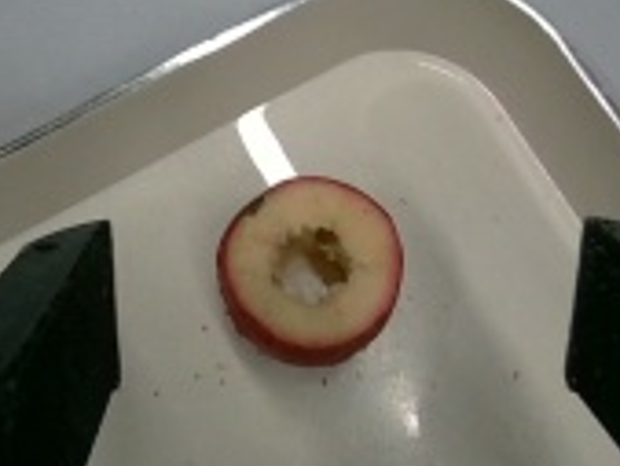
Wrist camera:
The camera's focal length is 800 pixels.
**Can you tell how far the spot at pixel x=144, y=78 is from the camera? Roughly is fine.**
~131 millimeters

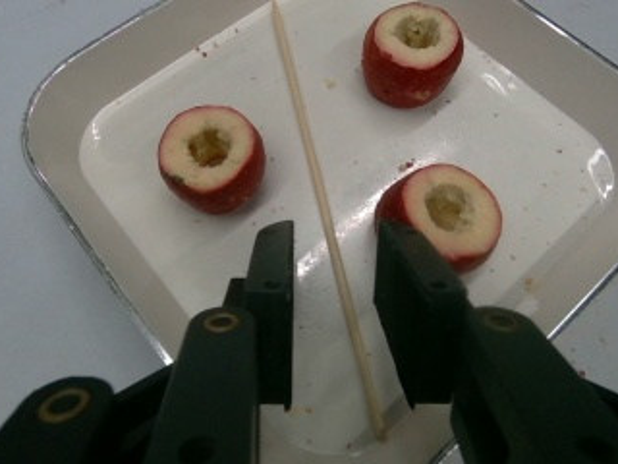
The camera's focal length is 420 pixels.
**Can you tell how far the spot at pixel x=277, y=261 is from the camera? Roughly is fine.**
~82 millimeters

